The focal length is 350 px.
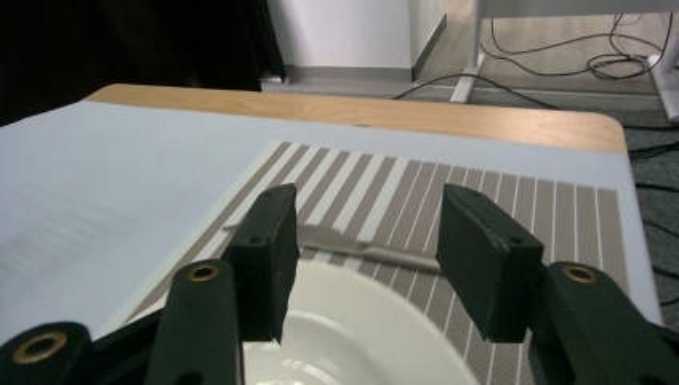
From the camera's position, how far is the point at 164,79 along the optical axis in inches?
60.93

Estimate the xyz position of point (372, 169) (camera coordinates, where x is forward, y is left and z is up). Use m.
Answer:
(0.311, -0.030, 0.020)

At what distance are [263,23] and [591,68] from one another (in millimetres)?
1616

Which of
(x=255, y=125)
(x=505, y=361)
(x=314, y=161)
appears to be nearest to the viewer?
(x=505, y=361)

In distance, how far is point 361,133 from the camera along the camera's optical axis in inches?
14.03

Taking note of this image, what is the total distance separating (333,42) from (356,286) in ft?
5.986

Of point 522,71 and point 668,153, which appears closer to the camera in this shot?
point 668,153

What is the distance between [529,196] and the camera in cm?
25.8

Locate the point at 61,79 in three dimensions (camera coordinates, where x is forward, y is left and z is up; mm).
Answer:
(1229, 986, 401)

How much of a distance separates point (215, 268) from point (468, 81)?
176.0 cm

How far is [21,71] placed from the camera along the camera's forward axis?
3.702 ft

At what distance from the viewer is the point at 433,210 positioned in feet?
0.862

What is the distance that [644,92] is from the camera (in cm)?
139.2

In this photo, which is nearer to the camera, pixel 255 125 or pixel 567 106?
pixel 255 125

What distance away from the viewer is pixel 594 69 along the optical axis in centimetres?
157.8

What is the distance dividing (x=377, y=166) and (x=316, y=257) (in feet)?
0.354

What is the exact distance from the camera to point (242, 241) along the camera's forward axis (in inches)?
2.85

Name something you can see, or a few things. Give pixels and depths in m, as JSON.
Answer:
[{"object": "knife", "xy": [353, 244], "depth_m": 0.252}, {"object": "plate", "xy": [361, 337], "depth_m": 0.182}]
